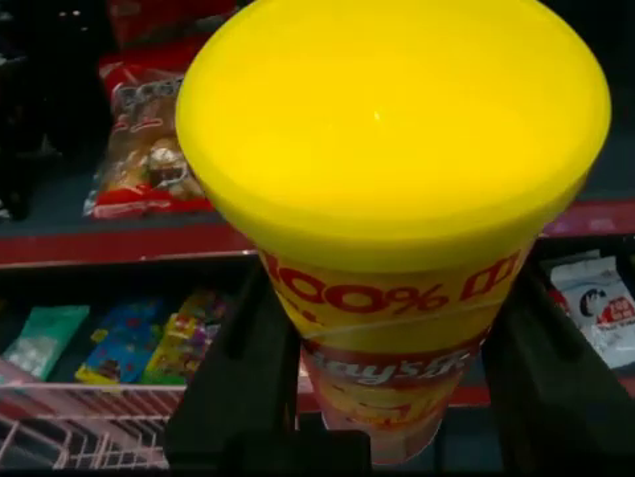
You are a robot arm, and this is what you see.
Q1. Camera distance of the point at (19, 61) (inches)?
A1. Around 25.2 in

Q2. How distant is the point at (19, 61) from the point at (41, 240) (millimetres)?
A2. Around 263 mm

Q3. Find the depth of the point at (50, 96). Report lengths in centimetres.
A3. Around 78.5 cm

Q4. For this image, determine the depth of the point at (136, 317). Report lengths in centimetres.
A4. Around 97.7 cm

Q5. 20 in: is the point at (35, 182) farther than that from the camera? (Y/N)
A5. Y

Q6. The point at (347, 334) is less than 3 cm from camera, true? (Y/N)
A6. N

